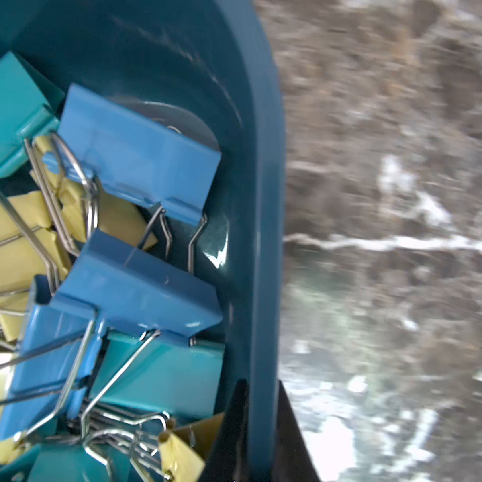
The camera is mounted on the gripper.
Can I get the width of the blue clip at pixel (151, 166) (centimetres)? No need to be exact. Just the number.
3
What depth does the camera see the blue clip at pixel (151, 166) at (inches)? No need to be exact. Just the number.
4
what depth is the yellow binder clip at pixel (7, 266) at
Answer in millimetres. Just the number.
104
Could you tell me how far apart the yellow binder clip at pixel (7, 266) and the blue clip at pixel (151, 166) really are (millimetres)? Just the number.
67
